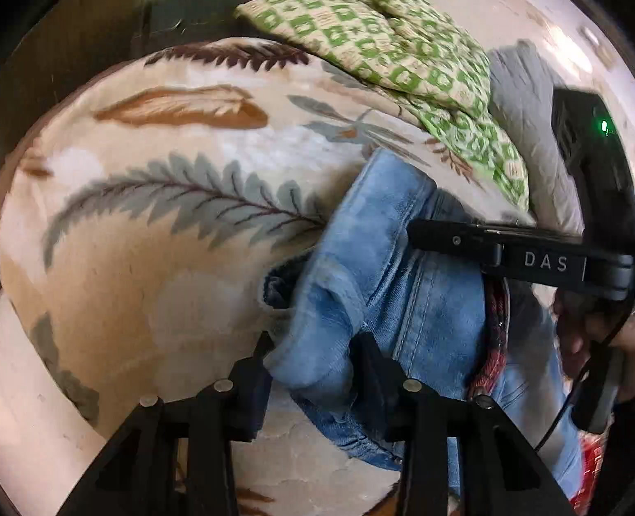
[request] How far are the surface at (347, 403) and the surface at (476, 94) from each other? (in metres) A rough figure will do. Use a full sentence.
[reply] In the real scene, the surface at (347, 403) and the surface at (476, 94) are separated by 0.48 metres, point to point.
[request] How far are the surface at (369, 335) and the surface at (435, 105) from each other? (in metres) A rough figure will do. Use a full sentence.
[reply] In the real scene, the surface at (369, 335) and the surface at (435, 105) are separated by 0.41 metres, point to point.
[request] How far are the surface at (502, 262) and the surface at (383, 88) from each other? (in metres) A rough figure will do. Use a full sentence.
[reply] In the real scene, the surface at (502, 262) and the surface at (383, 88) are separated by 0.37 metres, point to point.
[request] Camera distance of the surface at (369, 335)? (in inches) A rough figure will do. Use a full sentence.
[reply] The estimated depth of the surface at (369, 335) from the camera is 4 inches.
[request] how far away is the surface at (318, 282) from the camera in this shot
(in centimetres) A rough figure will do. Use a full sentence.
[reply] The z-distance from the camera to the surface at (318, 282) is 10 centimetres.
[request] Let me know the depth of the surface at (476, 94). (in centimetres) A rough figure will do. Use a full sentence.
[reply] In camera coordinates, the surface at (476, 94) has a depth of 30 centimetres.
